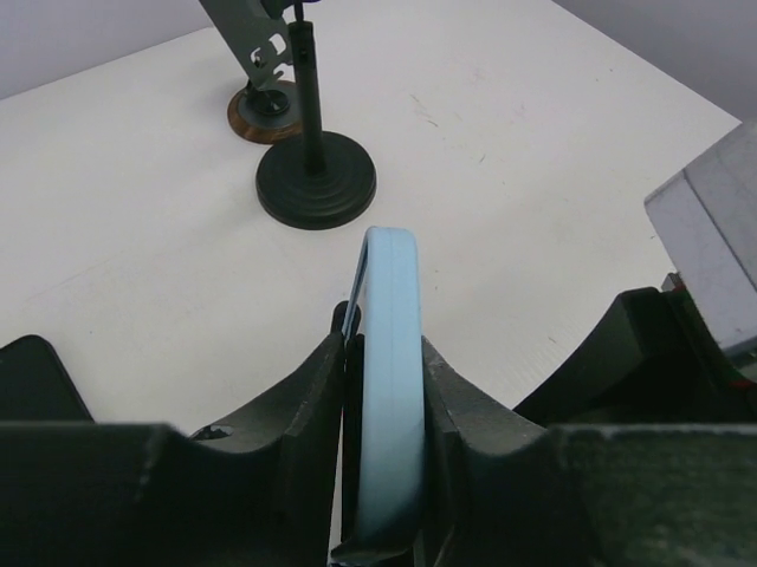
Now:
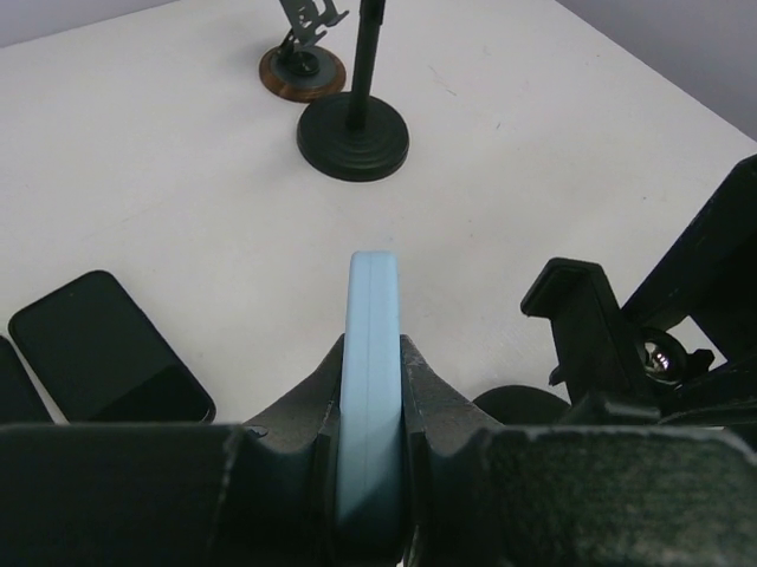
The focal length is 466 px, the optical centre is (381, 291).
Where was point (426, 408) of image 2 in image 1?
on the gripper
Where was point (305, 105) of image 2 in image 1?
[268, 147]
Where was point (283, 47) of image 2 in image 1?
[248, 88]
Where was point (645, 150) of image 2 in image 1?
[658, 178]
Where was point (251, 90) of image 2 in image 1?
[218, 133]
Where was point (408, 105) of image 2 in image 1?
[383, 141]
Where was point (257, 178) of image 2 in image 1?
[209, 230]
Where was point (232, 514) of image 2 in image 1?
on the gripper
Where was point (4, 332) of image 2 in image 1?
out of view
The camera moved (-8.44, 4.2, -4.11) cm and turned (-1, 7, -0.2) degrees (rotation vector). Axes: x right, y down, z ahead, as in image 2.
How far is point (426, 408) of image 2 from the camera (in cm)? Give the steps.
Match in image 1: it moves with the camera, so can't triangulate
Depth by eye ≈ 8.7 cm
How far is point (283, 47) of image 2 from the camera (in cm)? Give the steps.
Match in image 1: (248, 88)
Lens distortion: small
Without the rotation = (248, 88) rotated by (1, -7, 0.2) degrees = (183, 68)
Disparity in x = 183 - 283 = -100 px
Pixels from centre = 183 - 381 = -198 px
Depth = (focal length · move right - pixels from centre · move ahead) / disparity = (466 · (-8.44) - (-198) · (-4.11)) / (-100) = (-3933.04 - 813.78) / (-100) = -4746.82 / (-100) = 47.5 cm
